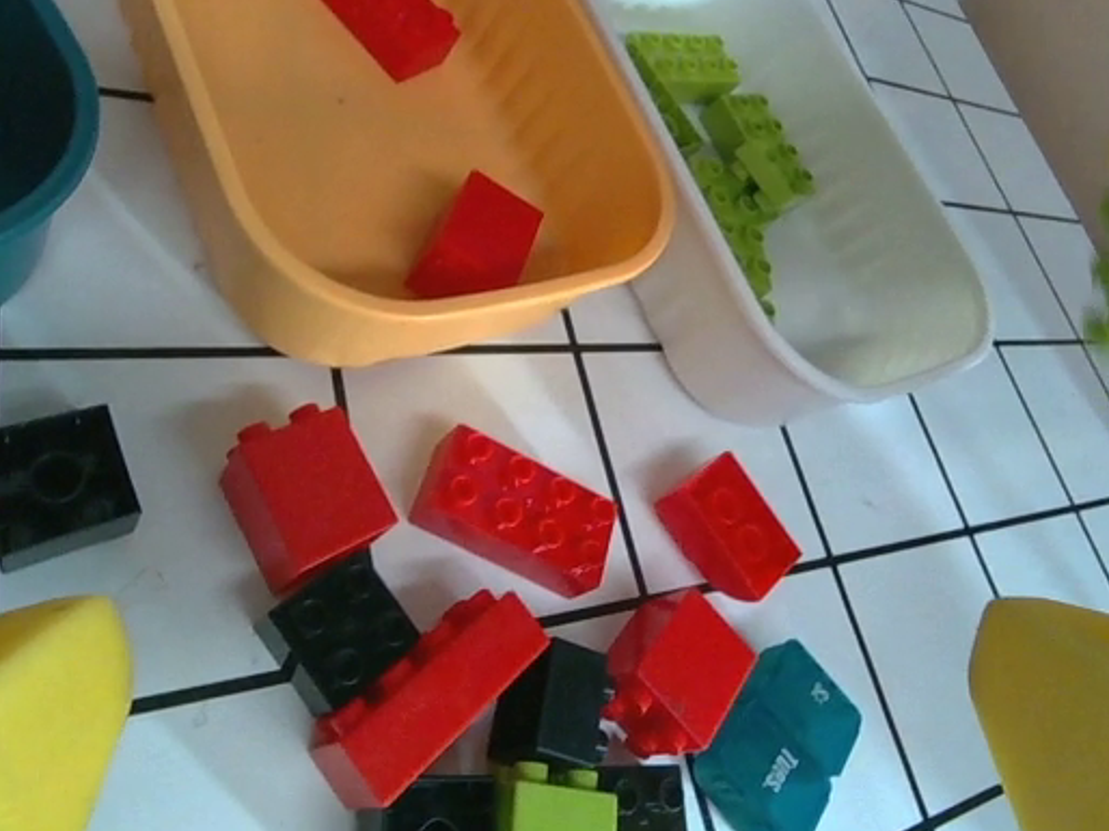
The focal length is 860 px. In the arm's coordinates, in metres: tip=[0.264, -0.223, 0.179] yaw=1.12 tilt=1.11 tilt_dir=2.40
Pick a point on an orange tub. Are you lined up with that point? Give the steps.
Orange tub: pixel (320, 167)
Where the gripper would land if lowered straight down: (216, 767)
Error right in the picture: about -0.003 m
Error up in the picture: about 0.200 m
Picture right, in the arm's axes = (cos(yaw), sin(yaw)) = (cos(1.12), sin(1.12)) = (0.436, 0.900)
Picture up, in the arm's axes = (-sin(yaw), cos(yaw)) = (-0.900, 0.436)
Move = error right * picture right + error up * picture up = -0.003 * (0.436, 0.900) + 0.200 * (-0.900, 0.436) = (-0.181, 0.085) m
Target = tip + move = (0.264, -0.223) + (-0.181, 0.085) = (0.083, -0.138) m
Length of the move = sqrt((-0.181)^2 + 0.085^2) = 0.200 m
Lined up (within 0.02 m)? 0.200 >= 0.02, so no
